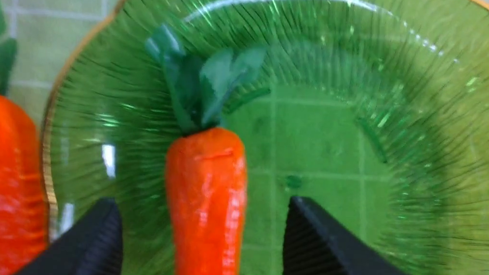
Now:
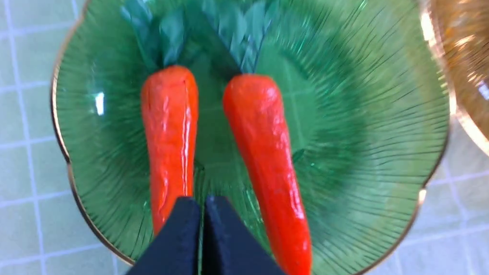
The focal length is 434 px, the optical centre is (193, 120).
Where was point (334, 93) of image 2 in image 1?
[415, 190]
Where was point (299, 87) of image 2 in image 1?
[373, 172]
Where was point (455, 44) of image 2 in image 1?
out of view
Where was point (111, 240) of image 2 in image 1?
out of view
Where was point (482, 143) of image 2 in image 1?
out of view
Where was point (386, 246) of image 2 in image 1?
out of view
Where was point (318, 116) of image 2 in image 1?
[389, 215]
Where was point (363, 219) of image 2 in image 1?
out of view
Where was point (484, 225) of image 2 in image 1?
out of view
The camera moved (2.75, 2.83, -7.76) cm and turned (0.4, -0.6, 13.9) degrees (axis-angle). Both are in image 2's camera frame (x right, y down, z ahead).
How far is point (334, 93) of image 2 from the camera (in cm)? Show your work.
In image 1: (415, 190)
Lens distortion: small
Corrected for the turn = (415, 190) rotated by (-0.4, 0.6, -13.9) degrees = (432, 137)
Shift in x = 432 - 334 = 98 px
Pixels from centre = 432 - 193 = 239 px
Depth = (focal length · move right - pixels from centre · move ahead) / shift = (434 · 2.75 - 239 · (-7.76)) / 98 = (1193.5 - (-1854.64)) / 98 = 3048.14 / 98 = 31.1 cm
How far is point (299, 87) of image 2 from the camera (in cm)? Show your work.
In image 1: (373, 172)
Lens distortion: small
Corrected for the turn = (373, 172) rotated by (-0.4, 0.6, -13.9) degrees = (386, 130)
Shift in x = 386 - 299 = 87 px
Pixels from centre = 386 - 193 = 193 px
Depth = (focal length · move right - pixels from centre · move ahead) / shift = (434 · 2.75 - 193 · (-7.76)) / 87 = (1193.5 - (-1497.68)) / 87 = 2691.18 / 87 = 30.9 cm
